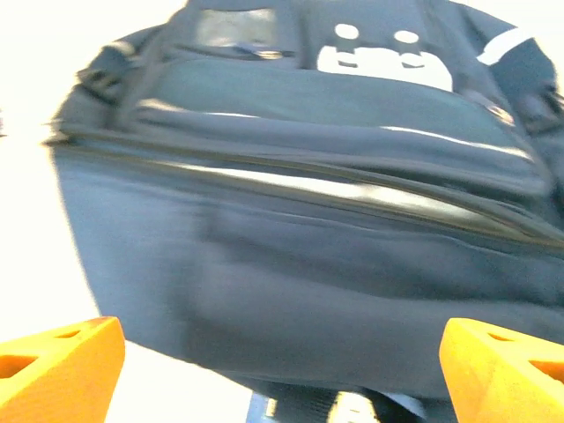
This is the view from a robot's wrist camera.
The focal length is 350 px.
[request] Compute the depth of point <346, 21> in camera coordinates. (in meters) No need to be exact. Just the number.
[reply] 0.34
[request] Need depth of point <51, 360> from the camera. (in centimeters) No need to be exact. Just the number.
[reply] 7
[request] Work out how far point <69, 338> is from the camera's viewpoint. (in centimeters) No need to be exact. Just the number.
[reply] 8
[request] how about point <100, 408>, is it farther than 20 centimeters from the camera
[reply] Nope
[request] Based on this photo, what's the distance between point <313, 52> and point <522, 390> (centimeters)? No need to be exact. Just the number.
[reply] 32
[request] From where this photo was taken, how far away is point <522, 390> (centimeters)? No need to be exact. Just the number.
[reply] 6
